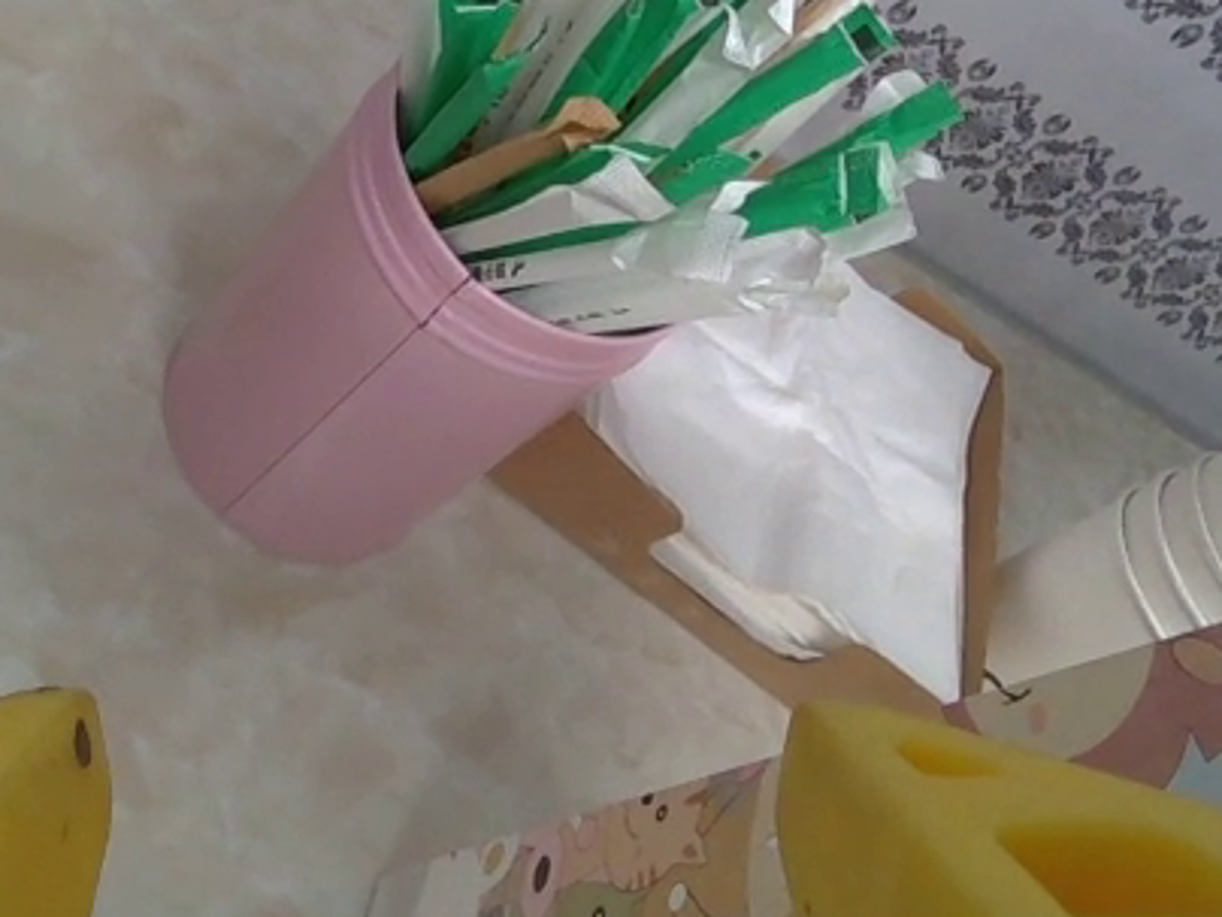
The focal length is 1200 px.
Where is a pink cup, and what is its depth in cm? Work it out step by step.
Pixel: (352, 382)
Edge pixels: (258, 250), (483, 470)
Size in the image = sqrt((483 - 258)**2 + (470 - 250)**2) = 315 px
Physical size ~ 9.1 cm
Distance = focal length * physical size / size in the image = 1200 * 9.1 / 315 = 34.7 cm
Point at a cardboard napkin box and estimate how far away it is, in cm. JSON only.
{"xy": [567, 473], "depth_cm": 42.9}
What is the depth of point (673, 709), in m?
0.45
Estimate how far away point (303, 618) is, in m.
0.39
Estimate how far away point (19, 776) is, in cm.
7.7
